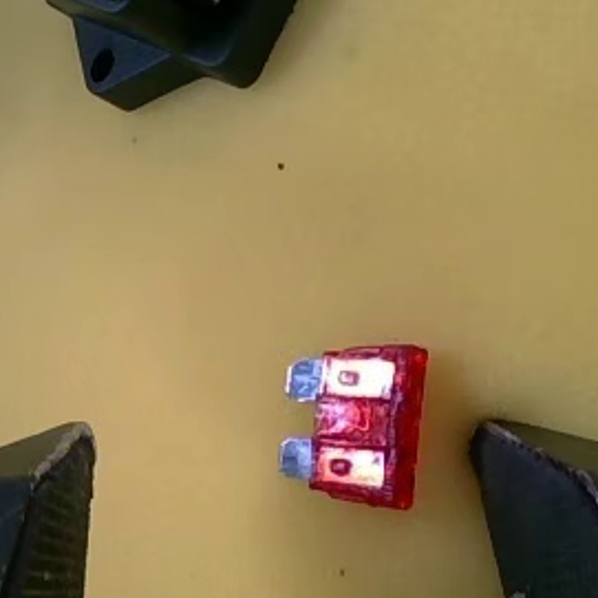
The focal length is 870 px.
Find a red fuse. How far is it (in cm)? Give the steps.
Location: (367, 389)
Edges: (344, 499), (359, 349)
Size in pixels = √((359 − 344)² + (499 − 349)²) = 151 px
Physical size ≈ 1.8 cm
Depth = focal length × physical size / size in pixels = 870 × 1.8 / 151 = 10.4 cm
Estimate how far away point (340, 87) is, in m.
0.117
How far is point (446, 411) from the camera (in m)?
0.101
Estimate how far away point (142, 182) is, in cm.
14.2
